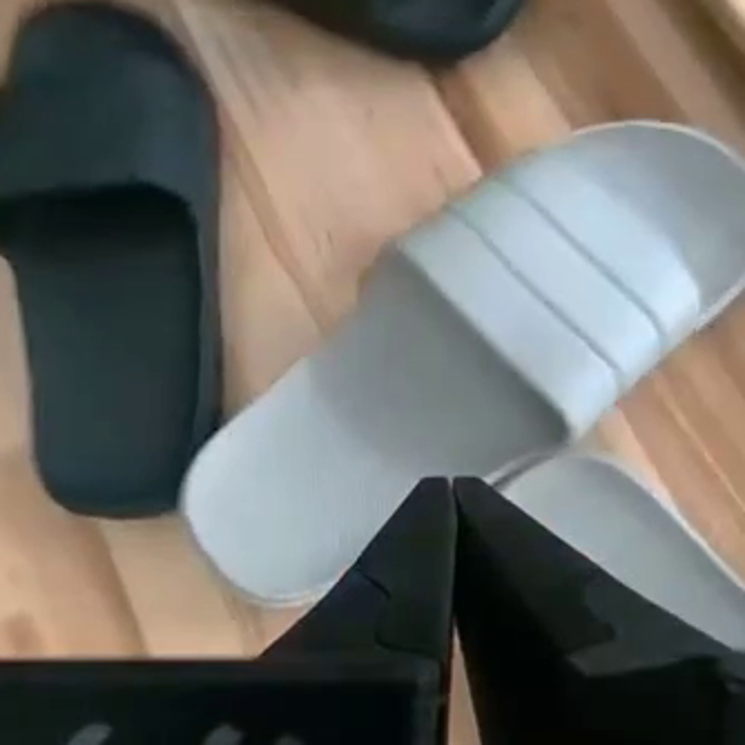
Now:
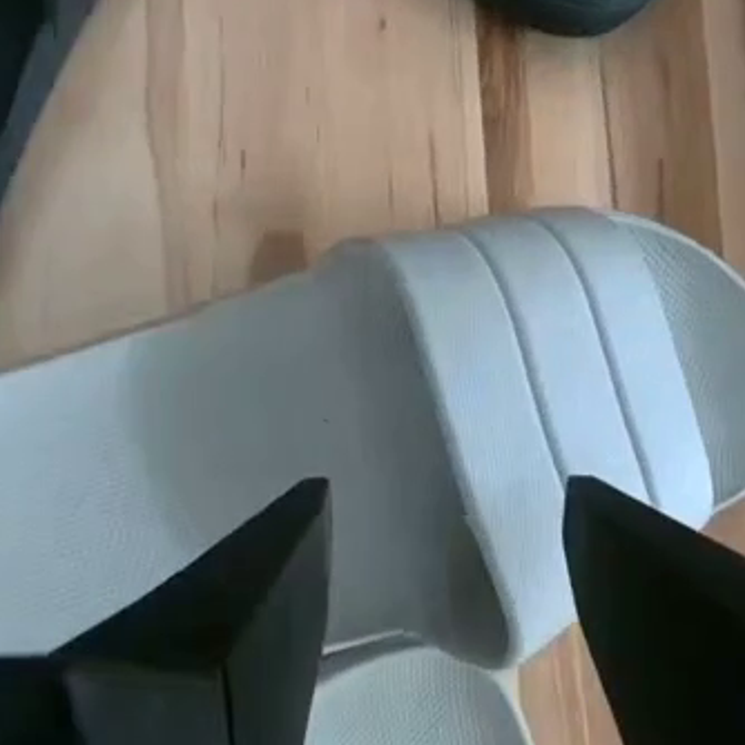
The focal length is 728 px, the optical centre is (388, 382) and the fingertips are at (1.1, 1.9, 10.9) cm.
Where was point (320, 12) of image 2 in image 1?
[333, 133]
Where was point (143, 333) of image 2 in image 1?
[305, 357]
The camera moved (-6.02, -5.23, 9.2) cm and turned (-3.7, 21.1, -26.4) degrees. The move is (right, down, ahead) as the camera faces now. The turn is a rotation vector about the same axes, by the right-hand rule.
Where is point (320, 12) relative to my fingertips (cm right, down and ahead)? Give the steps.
Same point in image 1: (333, 133)
Lens distortion: small
With the camera's turn undone = (333, 133) rotated by (3.7, -21.1, 26.4) degrees = (194, -2)
Parallax in x = 194 - 320 = -126 px
Pixels from centre = 194 - 388 = -194 px
Depth = (focal length · move right - pixels from centre · move ahead) / parallax = (728 · (-6.02) - (-194) · 9.2) / (-126) = (-4382.56 - (-1784.8)) / (-126) = -2597.76 / (-126) = 20.6 cm
Right of the camera ≈ -2.0 cm
Down from the camera ≈ -10.6 cm
From the fingertips = (right, down, depth) - fingertips = (-2.0, -10.6, 20.6) - (1.1, 1.9, 10.9) = (-3.1, -12.5, 9.7) cm
Between the fingers? no
